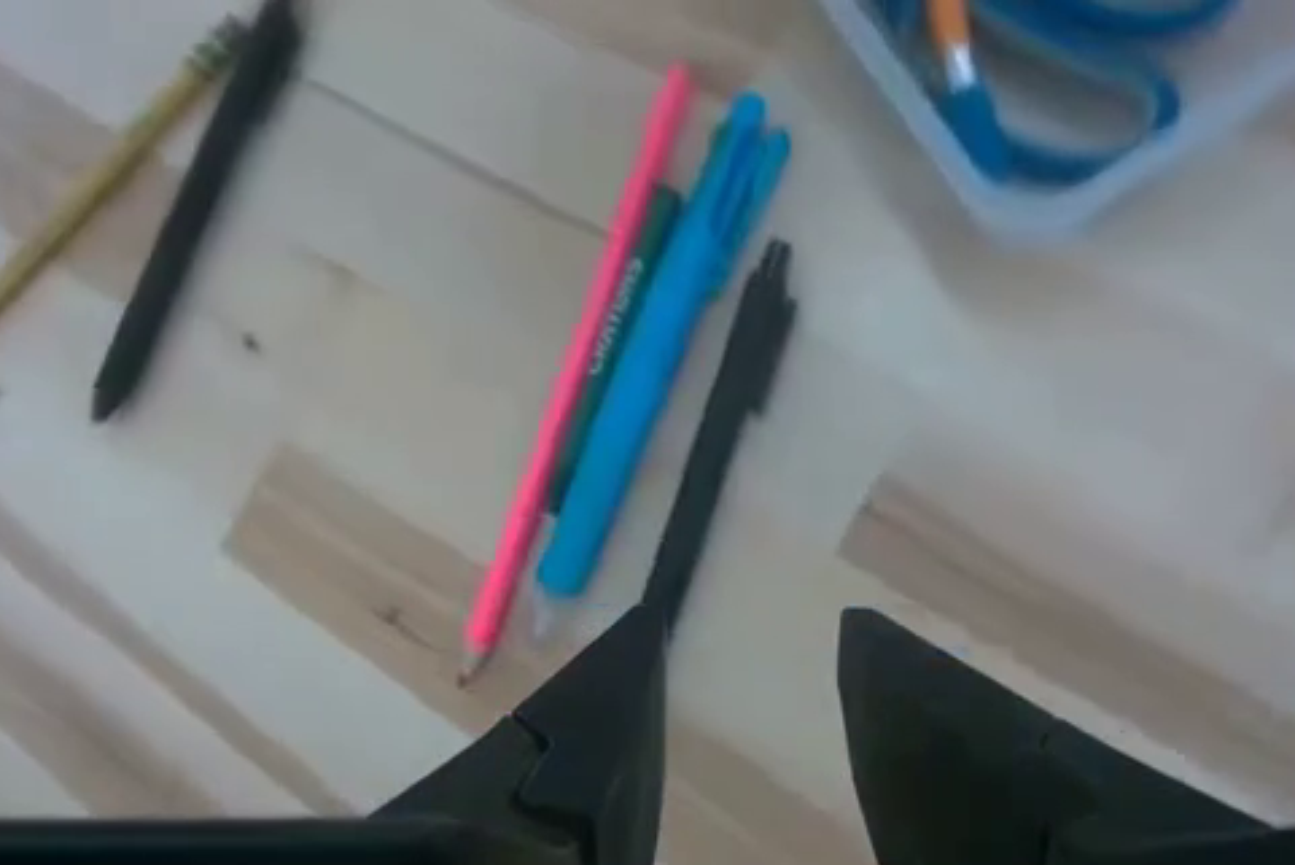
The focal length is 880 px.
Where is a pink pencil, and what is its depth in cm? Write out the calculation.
Pixel: (663, 122)
Opposite edges: (464, 684), (684, 67)
Apparent size = √((684 − 464)² + (684 − 67)²) = 655 px
Real size ≈ 17.1 cm
Depth = focal length × real size ÷ apparent size = 880 × 17.1 ÷ 655 = 23.0 cm
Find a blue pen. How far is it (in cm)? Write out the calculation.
Pixel: (749, 157)
Opposite edges: (536, 635), (764, 120)
Apparent size = √((764 − 536)² + (635 − 120)²) = 563 px
Real size ≈ 14.2 cm
Depth = focal length × real size ÷ apparent size = 880 × 14.2 ÷ 563 = 22.2 cm
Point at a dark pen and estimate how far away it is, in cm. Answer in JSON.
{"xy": [270, 49], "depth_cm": 25.7}
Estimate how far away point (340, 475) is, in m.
0.246
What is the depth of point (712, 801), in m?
0.213
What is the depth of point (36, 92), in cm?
28.6
